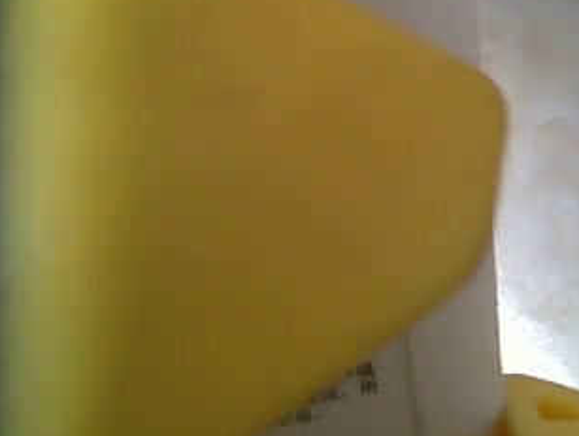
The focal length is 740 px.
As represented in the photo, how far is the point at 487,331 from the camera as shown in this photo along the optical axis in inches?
3.07

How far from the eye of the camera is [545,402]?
0.085 meters

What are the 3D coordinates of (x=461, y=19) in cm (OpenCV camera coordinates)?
(1.5, -1.7, 6.2)

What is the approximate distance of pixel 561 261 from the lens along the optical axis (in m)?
0.175

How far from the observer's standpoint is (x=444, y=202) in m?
0.045

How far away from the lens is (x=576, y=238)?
0.173 m

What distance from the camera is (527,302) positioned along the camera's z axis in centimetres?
18.1

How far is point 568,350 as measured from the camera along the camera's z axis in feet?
0.575

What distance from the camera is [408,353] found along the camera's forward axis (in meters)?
0.078

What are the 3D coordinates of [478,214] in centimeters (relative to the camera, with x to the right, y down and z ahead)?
(1.2, 0.0, 4.7)

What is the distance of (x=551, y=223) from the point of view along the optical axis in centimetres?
17.6

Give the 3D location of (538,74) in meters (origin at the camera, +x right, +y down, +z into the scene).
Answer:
(0.059, -0.034, 0.176)
